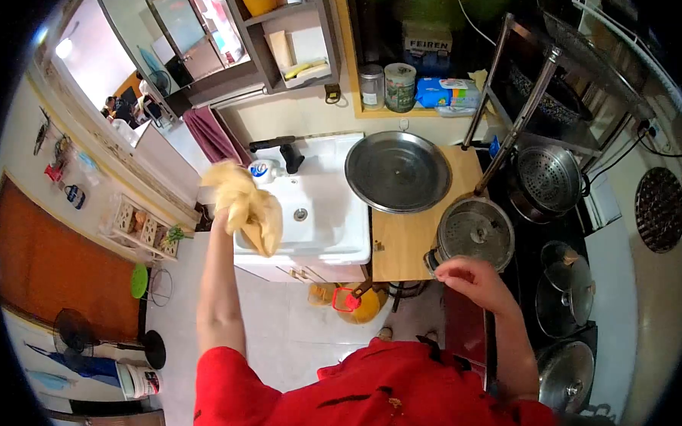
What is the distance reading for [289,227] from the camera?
1.008m

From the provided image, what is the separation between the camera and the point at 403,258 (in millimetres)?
691

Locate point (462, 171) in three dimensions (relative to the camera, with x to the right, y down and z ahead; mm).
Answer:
(460, -164, 800)

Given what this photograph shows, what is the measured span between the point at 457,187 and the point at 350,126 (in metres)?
0.454

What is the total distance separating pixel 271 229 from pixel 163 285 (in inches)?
75.35

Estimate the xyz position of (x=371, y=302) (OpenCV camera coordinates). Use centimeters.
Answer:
(15.7, 47.3, 117.3)

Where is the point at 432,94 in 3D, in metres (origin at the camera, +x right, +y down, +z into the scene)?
(0.294, -0.390, 0.652)

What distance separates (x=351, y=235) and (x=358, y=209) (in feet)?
0.279

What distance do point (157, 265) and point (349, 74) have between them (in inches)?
83.04

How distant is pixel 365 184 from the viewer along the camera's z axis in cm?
71.5

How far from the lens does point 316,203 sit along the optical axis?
1026mm

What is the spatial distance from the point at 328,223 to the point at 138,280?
157.0 centimetres

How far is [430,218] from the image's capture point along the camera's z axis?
748 millimetres

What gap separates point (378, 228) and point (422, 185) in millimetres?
197

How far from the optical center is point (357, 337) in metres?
1.242

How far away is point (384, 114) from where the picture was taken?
0.766 meters

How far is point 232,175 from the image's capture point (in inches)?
18.22

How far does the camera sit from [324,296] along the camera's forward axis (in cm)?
112.4
